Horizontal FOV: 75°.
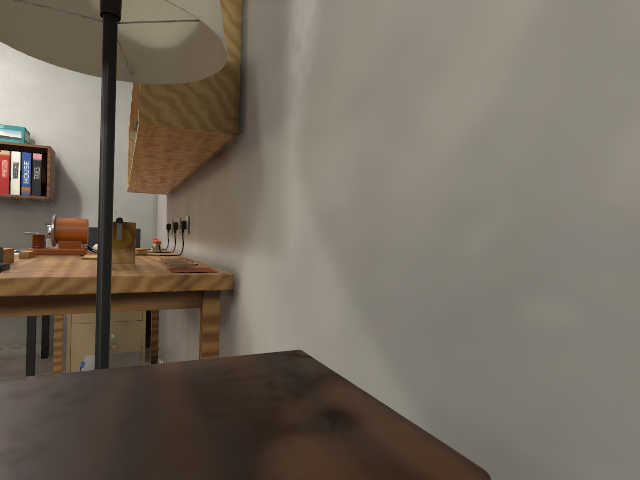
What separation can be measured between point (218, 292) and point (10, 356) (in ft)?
9.61

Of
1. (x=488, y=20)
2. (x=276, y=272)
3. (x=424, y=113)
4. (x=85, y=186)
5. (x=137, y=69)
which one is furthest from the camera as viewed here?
(x=85, y=186)

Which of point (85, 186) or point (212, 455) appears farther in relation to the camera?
point (85, 186)

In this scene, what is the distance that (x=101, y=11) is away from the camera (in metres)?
0.68

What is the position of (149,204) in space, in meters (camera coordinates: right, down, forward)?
(-1.426, -0.297, 3.484)

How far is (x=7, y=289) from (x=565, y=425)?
3.300 ft

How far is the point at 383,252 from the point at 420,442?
0.28 meters

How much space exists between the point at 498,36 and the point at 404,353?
31.2cm

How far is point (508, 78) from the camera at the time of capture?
333 mm

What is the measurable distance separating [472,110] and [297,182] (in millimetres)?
401

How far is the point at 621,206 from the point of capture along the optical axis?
0.26 metres

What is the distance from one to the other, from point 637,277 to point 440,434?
23.1cm

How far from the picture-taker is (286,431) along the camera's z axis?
0.24 m

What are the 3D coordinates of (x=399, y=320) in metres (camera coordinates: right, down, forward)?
(0.087, 0.088, 0.455)

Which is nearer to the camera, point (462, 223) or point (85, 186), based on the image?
point (462, 223)

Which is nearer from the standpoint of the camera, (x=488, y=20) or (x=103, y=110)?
(x=488, y=20)

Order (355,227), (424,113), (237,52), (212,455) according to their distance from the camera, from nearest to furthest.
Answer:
(212,455) → (424,113) → (355,227) → (237,52)

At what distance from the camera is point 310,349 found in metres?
0.66

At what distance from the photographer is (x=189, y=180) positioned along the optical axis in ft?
6.21

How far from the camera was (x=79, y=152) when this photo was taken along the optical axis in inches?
128.28

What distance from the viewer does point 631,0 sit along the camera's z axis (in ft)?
0.83

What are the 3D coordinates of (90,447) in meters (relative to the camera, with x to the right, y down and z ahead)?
(-0.118, 0.106, 0.213)

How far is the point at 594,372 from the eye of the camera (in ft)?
0.88
